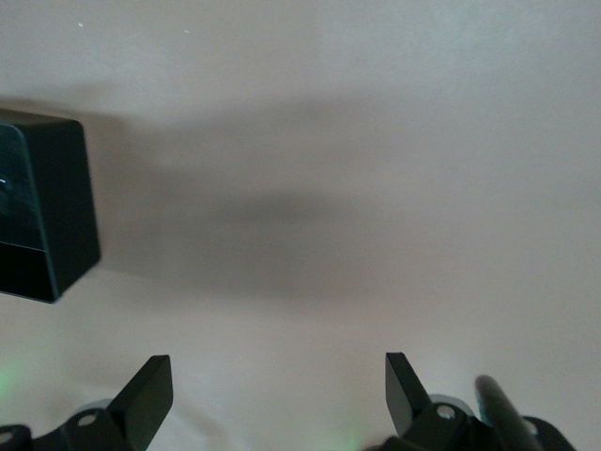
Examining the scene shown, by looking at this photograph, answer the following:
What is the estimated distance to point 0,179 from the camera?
1.763ft

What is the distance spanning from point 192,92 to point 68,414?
759 millimetres

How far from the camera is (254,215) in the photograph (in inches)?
19.87

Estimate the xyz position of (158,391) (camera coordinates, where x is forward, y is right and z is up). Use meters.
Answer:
(0.136, -0.054, -0.062)

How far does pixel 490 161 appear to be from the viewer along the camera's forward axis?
419 millimetres

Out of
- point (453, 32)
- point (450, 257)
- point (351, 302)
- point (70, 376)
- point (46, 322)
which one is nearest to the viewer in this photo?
point (453, 32)

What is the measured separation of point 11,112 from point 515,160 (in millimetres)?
645

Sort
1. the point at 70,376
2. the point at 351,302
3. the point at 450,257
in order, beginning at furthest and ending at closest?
the point at 70,376
the point at 351,302
the point at 450,257

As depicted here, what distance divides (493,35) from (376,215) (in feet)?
0.762

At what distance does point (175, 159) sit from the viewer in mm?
493

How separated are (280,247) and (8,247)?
1.465 ft

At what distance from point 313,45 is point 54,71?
13.65 inches

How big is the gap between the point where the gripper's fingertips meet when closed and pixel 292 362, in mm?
464

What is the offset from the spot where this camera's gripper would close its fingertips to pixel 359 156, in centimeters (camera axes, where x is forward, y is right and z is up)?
(28.2, 8.0, 14.6)

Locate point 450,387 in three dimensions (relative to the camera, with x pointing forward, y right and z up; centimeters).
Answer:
(55.8, 22.8, -24.9)

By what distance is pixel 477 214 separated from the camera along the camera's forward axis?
44.6cm

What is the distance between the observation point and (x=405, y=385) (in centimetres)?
12.1

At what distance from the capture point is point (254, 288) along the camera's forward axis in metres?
0.554

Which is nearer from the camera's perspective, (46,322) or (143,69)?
(143,69)

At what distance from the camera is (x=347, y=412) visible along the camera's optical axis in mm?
620

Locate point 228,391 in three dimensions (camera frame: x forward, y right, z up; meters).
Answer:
(0.655, -0.135, -0.298)

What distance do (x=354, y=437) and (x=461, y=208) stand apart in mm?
454

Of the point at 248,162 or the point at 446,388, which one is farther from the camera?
the point at 446,388

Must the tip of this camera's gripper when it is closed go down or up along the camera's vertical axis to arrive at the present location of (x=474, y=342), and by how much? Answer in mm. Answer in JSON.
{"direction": "down", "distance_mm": 106}

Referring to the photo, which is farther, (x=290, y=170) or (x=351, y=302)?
(x=351, y=302)

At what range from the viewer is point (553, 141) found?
399 millimetres

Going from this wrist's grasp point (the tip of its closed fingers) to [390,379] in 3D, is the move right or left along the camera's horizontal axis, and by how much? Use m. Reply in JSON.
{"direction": "right", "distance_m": 0.047}
